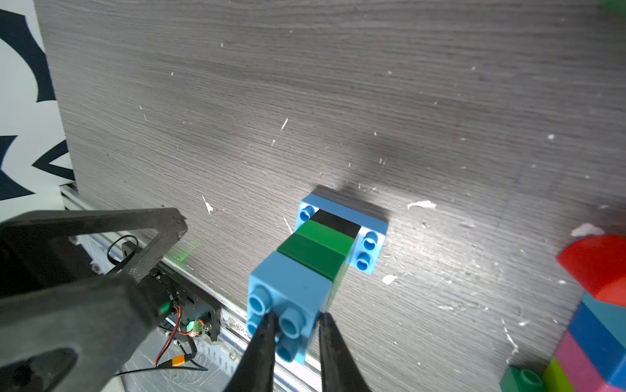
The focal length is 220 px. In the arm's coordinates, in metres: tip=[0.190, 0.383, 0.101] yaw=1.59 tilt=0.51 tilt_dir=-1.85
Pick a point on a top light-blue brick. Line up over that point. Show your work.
Top light-blue brick: at (287, 292)
Where the gripper would land: (303, 322)
Error right in the image ≈ -0.005 m
Error up in the image ≈ 0.015 m
Image right, in the arm's axes = (cos(yaw), sin(yaw)) = (cos(1.59), sin(1.59)) = (-0.019, 1.000)
Image up, in the arm's axes = (-sin(yaw), cos(yaw)) = (-1.000, -0.019)
Move = error right × image right + error up × image up = -0.005 × (-0.019, 1.000) + 0.015 × (-1.000, -0.019) = (-0.015, -0.005) m
New position = tip + move = (0.190, 0.383) + (-0.015, -0.005) = (0.175, 0.378) m
Length of the move = √((-0.015)² + (-0.005)²) = 0.016 m
Already lined up (within 0.02 m)? 0.016 < 0.02, so yes
